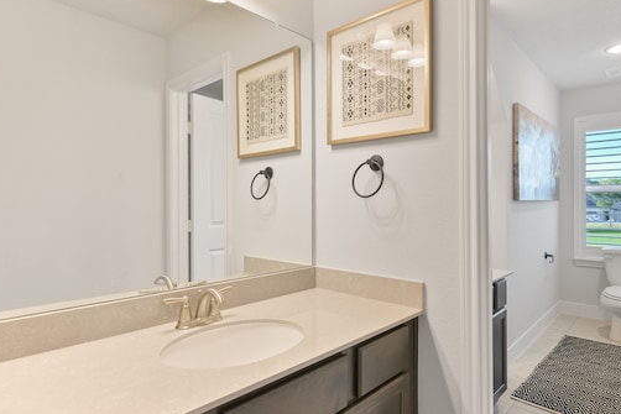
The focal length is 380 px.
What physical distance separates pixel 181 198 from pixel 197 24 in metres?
0.64

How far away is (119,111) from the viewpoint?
1260 millimetres

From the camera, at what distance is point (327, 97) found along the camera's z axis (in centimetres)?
163

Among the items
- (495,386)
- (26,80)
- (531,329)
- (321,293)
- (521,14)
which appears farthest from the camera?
(531,329)

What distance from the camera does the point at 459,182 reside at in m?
1.24

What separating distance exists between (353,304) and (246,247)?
513 millimetres

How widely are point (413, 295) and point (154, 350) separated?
2.81 feet

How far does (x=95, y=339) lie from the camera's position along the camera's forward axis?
3.68ft

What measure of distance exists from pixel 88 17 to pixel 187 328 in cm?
99

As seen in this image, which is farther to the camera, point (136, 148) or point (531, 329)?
point (531, 329)

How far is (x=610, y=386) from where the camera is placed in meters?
2.29

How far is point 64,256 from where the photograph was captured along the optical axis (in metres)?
1.15

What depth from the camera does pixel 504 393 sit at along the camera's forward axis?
7.34ft

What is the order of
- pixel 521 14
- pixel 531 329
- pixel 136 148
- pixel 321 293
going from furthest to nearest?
1. pixel 531 329
2. pixel 521 14
3. pixel 321 293
4. pixel 136 148

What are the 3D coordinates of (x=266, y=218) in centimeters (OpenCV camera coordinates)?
(-19, 5, 168)

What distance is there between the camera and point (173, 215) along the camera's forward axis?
1.41m

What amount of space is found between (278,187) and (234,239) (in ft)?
1.01

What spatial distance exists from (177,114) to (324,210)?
0.70 meters

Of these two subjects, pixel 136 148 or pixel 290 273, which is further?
pixel 290 273

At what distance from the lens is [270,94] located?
1.69 m

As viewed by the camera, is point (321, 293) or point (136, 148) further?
point (321, 293)

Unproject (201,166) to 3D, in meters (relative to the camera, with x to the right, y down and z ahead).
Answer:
(-0.42, -0.16, 1.50)

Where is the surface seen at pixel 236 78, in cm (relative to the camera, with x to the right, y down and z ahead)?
(-30, -53, 158)
